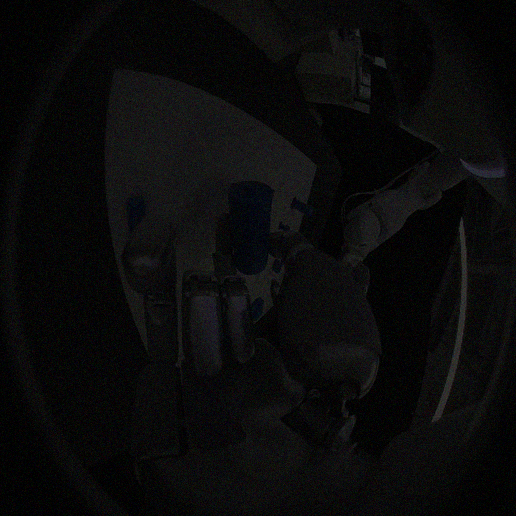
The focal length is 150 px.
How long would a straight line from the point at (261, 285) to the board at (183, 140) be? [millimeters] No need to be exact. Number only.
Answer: 281
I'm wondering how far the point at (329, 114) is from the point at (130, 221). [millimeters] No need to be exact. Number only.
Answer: 1619
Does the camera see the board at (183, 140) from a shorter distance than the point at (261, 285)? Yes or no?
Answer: yes
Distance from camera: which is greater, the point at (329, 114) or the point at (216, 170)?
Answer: point at (329, 114)
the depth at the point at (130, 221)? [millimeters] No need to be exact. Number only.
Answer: 80
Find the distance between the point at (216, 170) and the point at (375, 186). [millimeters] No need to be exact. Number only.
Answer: 1535
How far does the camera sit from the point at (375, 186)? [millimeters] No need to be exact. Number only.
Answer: 1045
